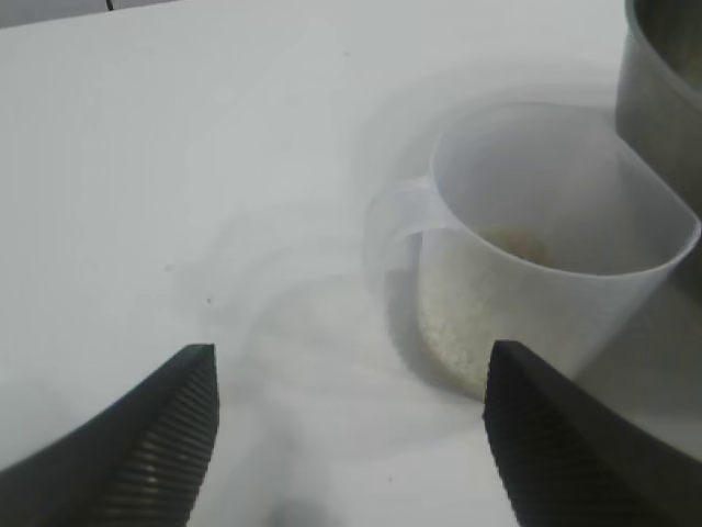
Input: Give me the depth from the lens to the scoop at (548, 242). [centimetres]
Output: The depth is 25.5 centimetres.
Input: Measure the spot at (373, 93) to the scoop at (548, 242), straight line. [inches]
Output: approx 5.4 inches
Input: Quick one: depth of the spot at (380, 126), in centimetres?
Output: That's 30.7 centimetres.
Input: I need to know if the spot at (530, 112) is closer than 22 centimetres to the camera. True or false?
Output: False.
